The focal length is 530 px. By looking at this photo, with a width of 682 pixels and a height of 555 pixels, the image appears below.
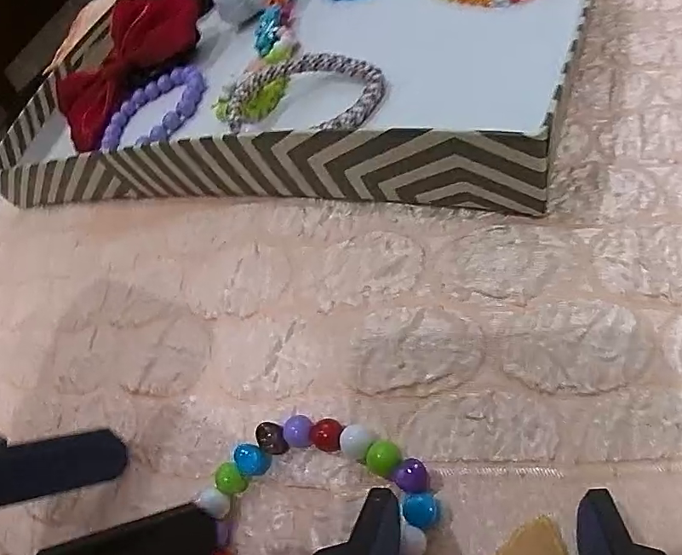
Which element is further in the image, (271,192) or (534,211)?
(271,192)

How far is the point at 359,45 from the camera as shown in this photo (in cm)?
23.6

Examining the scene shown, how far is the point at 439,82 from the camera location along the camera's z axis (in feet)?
0.663

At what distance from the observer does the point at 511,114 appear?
0.589 ft

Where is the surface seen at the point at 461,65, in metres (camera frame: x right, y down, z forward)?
(0.045, -0.090, 0.204)

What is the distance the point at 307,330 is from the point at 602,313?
0.294 feet

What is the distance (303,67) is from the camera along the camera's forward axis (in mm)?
221

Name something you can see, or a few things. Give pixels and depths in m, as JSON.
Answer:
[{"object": "striped tray", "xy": [303, 175], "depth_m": 0.176}]

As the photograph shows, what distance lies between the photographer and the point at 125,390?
18.4 cm

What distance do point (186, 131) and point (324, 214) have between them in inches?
4.30

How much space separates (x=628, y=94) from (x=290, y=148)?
126mm

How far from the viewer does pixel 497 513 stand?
11.8 cm

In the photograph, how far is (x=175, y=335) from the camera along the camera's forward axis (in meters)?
0.187

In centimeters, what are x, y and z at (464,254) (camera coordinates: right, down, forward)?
(3.8, -0.7, 15.9)

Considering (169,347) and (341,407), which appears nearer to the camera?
(341,407)

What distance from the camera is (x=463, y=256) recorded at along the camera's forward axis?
158 mm

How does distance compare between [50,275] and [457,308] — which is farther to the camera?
[50,275]

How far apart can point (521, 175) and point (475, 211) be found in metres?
0.028
